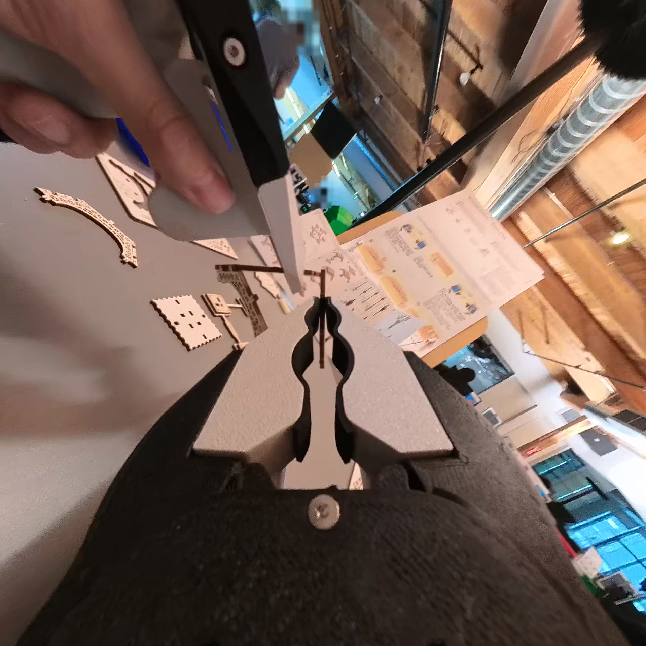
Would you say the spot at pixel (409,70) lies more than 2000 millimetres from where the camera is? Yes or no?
Yes
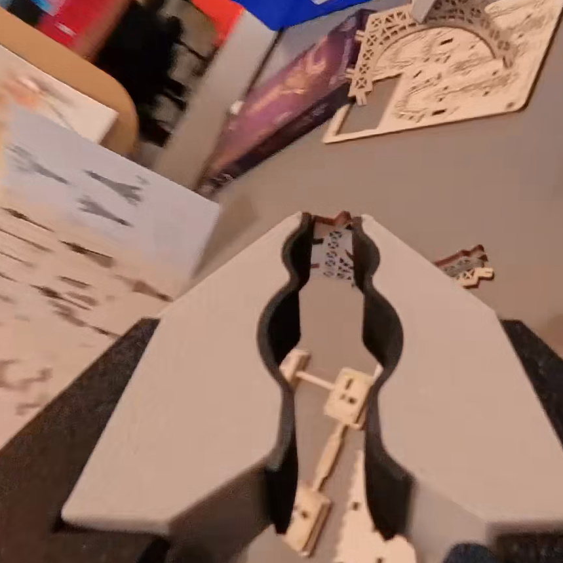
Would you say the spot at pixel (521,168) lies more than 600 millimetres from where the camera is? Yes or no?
No
